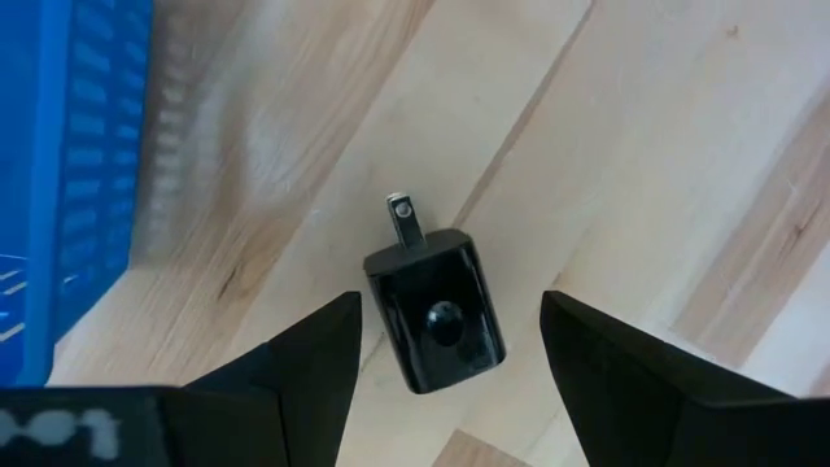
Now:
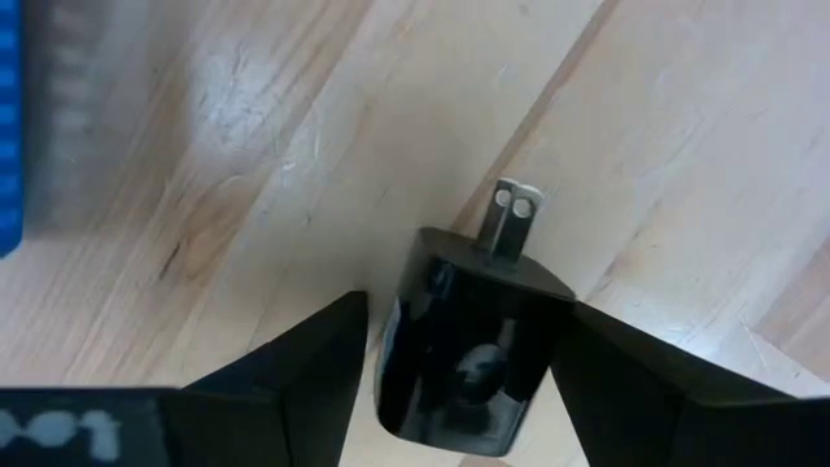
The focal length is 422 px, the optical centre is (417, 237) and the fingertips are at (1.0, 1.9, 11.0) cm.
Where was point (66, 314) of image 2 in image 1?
[150, 324]
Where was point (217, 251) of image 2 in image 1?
[262, 273]
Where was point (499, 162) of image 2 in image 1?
[467, 205]
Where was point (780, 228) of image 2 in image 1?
[678, 252]
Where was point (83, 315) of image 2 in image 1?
[163, 325]
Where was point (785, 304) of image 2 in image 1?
[692, 308]
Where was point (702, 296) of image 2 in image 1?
[628, 301]
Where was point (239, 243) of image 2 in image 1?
[278, 267]
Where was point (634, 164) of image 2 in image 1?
[569, 201]
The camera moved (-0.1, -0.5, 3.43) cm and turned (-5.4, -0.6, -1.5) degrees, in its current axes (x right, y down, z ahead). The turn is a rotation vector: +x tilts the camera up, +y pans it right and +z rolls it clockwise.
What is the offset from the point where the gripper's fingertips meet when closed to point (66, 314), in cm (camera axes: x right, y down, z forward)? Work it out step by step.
Same point in image 1: (150, 324)
Lens distortion: small
Without the rotation = (150, 324) rotated by (5.4, 0.6, 1.5) degrees = (158, 276)
Shift in x = 158 - 66 = 92 px
Pixels from centre = 158 - 417 = -259 px
Depth = (focal length * move right - pixels from centre * move ahead) / shift = (422 * (-0.1) - (-259) * 3.43) / 92 = (-42.2 - (-888.37)) / 92 = 846.17 / 92 = 9.2 cm
Right of the camera = (x - centre x) * depth / focal length = (66 - 417) * 9.2 / 422 = -7.7 cm
Down from the camera = (y - centre y) * depth / focal length = (314 - 237) * 9.2 / 422 = 1.7 cm
From the fingertips = (right, down, depth) - fingertips = (-7.7, 1.7, 9.2) - (1.0, 1.9, 11.0) = (-8.7, -0.2, -1.8) cm
Between the fingers? no
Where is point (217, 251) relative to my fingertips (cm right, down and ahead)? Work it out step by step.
Same point in image 1: (262, 273)
Lens distortion: small
Without the rotation = (262, 273) rotated by (5.4, 0.6, 1.5) degrees = (267, 229)
Shift in x = 267 - 217 = 50 px
Pixels from centre = 267 - 417 = -150 px
Depth = (focal length * move right - pixels from centre * move ahead) / shift = (422 * (-0.1) - (-150) * 3.43) / 50 = (-42.2 - (-514.5)) / 50 = 472.3 / 50 = 9.4 cm
Right of the camera = (x - centre x) * depth / focal length = (217 - 417) * 9.4 / 422 = -4.5 cm
Down from the camera = (y - centre y) * depth / focal length = (251 - 237) * 9.4 / 422 = 0.3 cm
From the fingertips = (right, down, depth) - fingertips = (-4.5, 0.3, 9.4) - (1.0, 1.9, 11.0) = (-5.5, -1.6, -1.6) cm
Between the fingers? no
